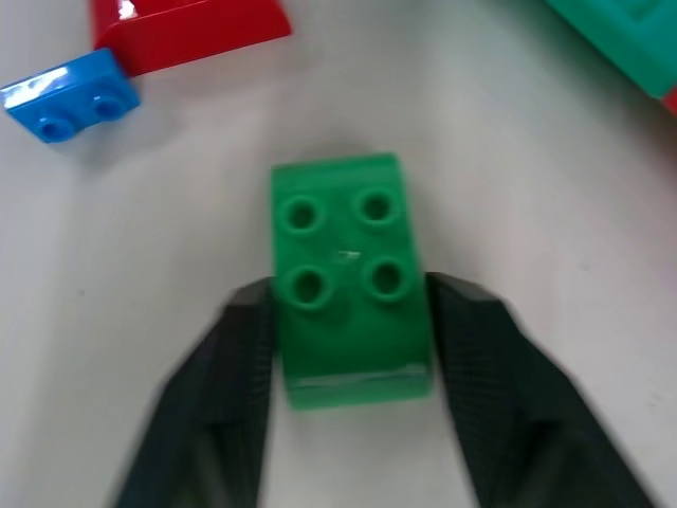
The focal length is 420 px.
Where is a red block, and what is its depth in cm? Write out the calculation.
Position in the image: (149, 34)
Edges: (94, 38), (273, 38)
Size in pixels = 273 − 94 = 179 px
True size ≈ 5.1 cm
Depth = focal length × true size / size in pixels = 420 × 5.1 / 179 = 12.0 cm
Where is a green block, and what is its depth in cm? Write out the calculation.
Position in the image: (351, 301)
Edges: (335, 160), (361, 402)
Size in pixels = √((361 − 335)² + (402 − 160)²) = 243 px
True size ≈ 5.3 cm
Depth = focal length × true size / size in pixels = 420 × 5.3 / 243 = 9.2 cm
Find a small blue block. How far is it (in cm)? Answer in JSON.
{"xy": [88, 90], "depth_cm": 11.2}
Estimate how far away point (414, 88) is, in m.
0.12
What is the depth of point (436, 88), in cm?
12.3
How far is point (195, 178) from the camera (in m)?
0.12
